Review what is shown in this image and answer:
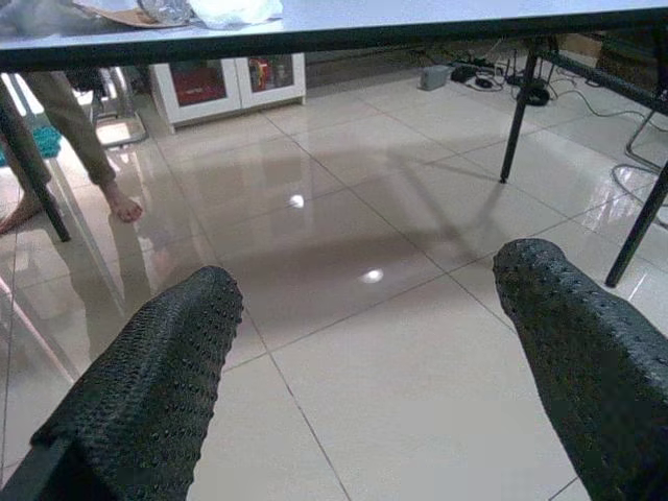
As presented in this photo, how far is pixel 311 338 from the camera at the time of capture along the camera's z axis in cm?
101.7

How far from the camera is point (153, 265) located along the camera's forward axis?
4.009ft

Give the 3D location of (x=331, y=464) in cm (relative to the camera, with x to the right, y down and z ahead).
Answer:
(-1.3, 40.6, 80.8)

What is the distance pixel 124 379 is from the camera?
65mm

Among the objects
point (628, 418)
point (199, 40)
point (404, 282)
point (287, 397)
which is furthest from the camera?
point (404, 282)

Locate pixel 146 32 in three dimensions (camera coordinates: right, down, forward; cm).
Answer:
(-24.2, -27.6, 53.7)

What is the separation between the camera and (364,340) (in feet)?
3.318

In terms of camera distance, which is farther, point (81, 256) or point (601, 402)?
point (81, 256)

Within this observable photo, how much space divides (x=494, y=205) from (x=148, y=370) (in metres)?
1.469

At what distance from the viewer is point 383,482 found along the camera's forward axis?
78.3cm

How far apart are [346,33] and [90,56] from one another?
31.6cm

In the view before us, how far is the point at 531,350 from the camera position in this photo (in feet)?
0.306

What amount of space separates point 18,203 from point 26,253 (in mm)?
221

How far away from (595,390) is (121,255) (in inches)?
54.13

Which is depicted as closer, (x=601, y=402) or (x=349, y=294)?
(x=601, y=402)

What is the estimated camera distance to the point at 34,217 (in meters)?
1.414

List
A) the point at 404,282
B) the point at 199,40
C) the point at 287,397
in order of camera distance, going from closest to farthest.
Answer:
the point at 199,40 < the point at 287,397 < the point at 404,282

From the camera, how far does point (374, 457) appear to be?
816mm

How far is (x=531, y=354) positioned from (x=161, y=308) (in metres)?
0.078

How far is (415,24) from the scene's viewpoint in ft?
1.861

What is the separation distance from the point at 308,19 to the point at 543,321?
24.28 inches

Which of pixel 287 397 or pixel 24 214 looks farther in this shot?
pixel 24 214

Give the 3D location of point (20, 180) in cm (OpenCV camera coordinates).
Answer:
(-100.0, -22.3, 133.7)
